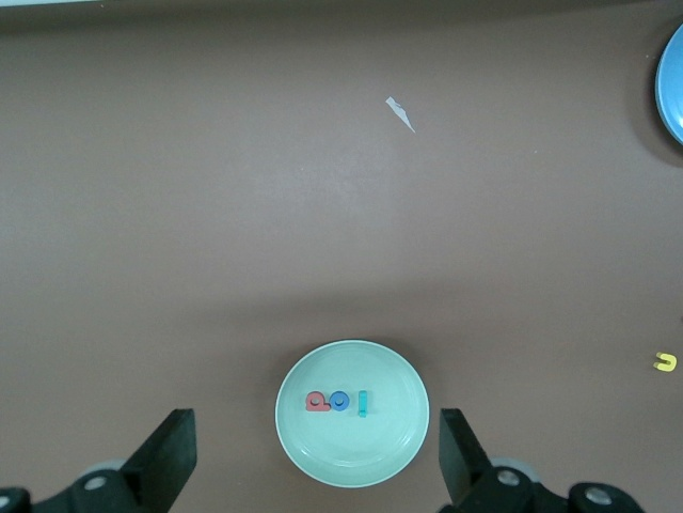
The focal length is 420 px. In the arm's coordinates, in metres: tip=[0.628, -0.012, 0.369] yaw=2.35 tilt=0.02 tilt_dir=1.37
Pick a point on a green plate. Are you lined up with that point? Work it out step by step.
Green plate: at (347, 449)
Where the gripper would land: (333, 277)
Gap right in the picture ≈ 0.013 m
Gap up in the picture ≈ -0.233 m
Picture right, in the arm's axes = (cos(yaw), sin(yaw)) = (cos(2.35), sin(2.35)) = (-0.703, 0.711)
Picture up, in the arm's axes = (-sin(yaw), cos(yaw)) = (-0.711, -0.703)
Move = gap right × picture right + gap up × picture up = 0.013 × (-0.703, 0.711) + (-0.233) × (-0.711, -0.703) = (0.157, 0.173) m
New position = tip + move = (0.628, -0.012) + (0.157, 0.173) = (0.785, 0.161) m
Length of the move = √(0.157² + 0.173²) = 0.234 m
Lined up (within 0.02 m)? 0.234 ≥ 0.02, so no
